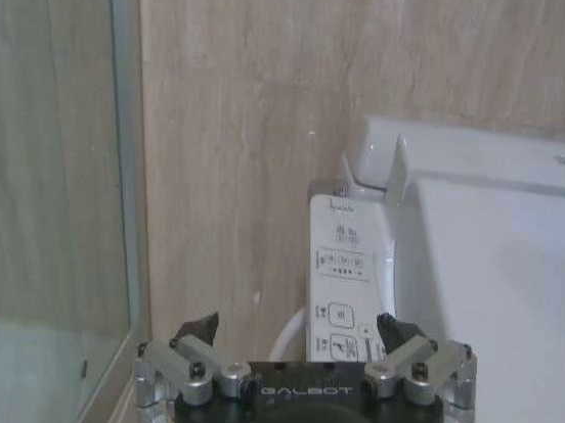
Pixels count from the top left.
Query: Which of the spot at x=29, y=92 or the panel located at x=343, y=297 is the shorter distance from the camera?
Result: The panel located at x=343, y=297, it seems.
Query: Is the spot at x=9, y=347 further back in the scene than the spot at x=148, y=171? Yes or no?
Result: no
Query: Find the distance between the spot at x=280, y=15 and the camera. A rough figure will do.
Result: It's roughly 576 mm from the lens.
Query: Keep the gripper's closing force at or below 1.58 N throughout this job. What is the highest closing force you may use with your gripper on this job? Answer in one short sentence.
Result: The highest closing force allowed is 1.58 N.
Query: How far back from the lens is the spot at x=158, y=99? A rough figure will do.
Result: It's 611 mm away.
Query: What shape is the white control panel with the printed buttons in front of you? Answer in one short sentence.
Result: It is a long, narrow rectangle with rounded corners.
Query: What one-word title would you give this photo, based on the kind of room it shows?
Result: Bathroom
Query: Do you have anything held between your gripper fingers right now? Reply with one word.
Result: No
